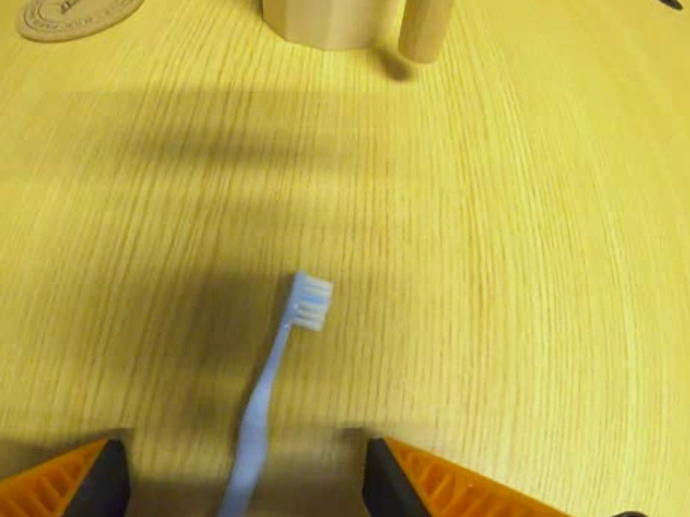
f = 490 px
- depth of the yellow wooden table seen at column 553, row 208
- 8.2 inches
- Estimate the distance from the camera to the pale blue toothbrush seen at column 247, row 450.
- 5.6 inches
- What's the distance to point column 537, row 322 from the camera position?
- 7.1 inches
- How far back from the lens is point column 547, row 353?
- 6.9 inches
